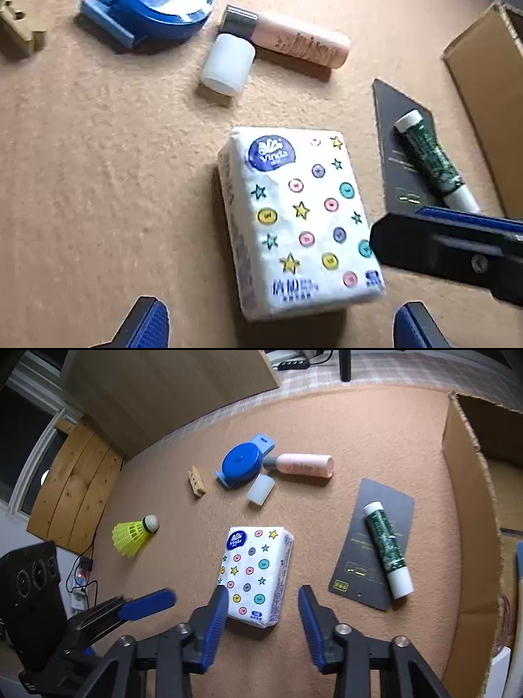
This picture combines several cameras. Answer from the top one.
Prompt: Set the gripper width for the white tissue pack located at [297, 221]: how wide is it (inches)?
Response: Looks like 2 in.

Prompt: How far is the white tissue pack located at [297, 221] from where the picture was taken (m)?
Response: The camera is 0.17 m from the white tissue pack located at [297, 221].

